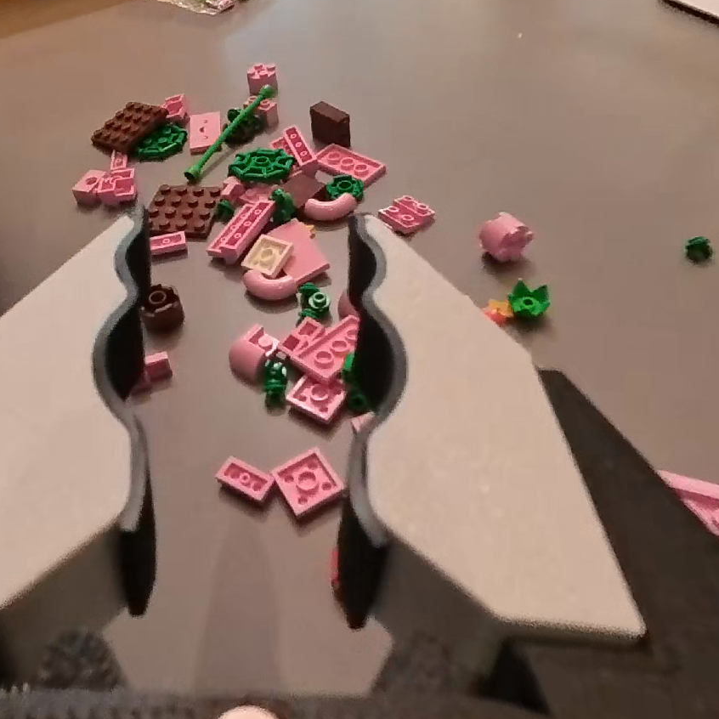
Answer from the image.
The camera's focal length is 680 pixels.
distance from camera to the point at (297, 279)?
25.5 cm.

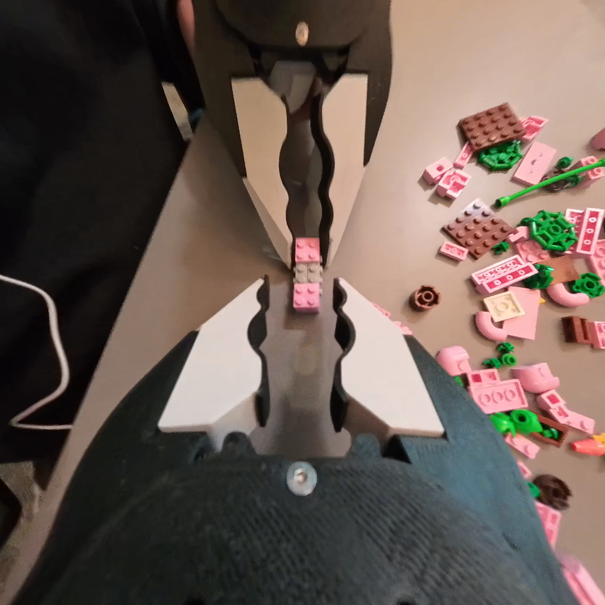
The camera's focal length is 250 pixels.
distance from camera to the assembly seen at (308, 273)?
17.1 cm.

